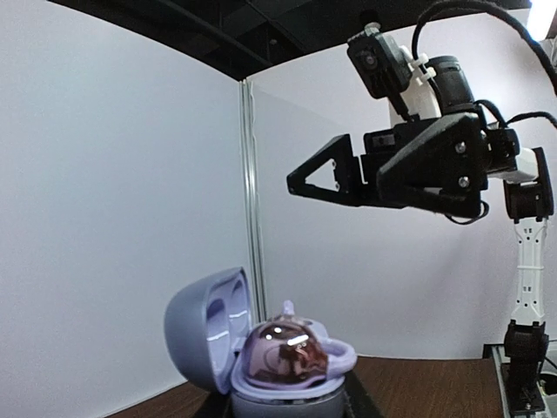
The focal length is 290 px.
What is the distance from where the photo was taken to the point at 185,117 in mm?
792

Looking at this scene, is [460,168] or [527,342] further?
[527,342]

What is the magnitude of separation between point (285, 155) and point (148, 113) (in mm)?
450

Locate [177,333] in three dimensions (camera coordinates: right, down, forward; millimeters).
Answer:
(-24, 25, 57)

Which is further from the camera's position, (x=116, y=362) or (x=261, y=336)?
(x=116, y=362)

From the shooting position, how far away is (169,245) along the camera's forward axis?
2.314 feet

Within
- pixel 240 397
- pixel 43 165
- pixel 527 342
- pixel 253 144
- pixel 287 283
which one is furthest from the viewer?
pixel 253 144

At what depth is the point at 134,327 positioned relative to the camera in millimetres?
580

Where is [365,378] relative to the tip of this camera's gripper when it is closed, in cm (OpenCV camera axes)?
(18.5, 32.3, 50.6)

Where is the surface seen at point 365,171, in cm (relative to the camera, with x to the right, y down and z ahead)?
(7.1, -4.1, 25.4)

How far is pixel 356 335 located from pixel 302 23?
2.80 meters

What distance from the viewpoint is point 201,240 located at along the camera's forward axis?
0.80 m

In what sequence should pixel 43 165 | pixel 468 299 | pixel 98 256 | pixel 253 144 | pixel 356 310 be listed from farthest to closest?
pixel 253 144, pixel 356 310, pixel 468 299, pixel 98 256, pixel 43 165

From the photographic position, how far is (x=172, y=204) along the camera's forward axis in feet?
2.39

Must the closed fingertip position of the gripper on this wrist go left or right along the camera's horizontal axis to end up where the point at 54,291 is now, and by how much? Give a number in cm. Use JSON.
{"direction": "left", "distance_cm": 45.7}

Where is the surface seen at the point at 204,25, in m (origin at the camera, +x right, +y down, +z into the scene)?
(-0.713, -1.656, 2.094)

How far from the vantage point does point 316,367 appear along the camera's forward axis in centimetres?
6.9

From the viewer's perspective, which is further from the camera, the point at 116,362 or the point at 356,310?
the point at 356,310

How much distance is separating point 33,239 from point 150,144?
0.38m

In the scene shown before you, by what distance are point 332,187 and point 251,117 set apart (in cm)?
40.6

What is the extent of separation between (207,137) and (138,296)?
0.51 metres

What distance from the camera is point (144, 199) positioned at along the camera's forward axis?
0.66 meters

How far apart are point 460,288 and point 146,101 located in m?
0.95

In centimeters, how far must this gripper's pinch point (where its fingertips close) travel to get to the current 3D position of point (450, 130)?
14.8

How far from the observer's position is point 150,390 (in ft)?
1.86

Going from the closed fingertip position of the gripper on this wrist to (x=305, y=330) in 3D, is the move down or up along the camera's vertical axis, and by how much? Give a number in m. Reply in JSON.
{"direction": "up", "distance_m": 0.021}

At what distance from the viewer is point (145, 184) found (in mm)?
662
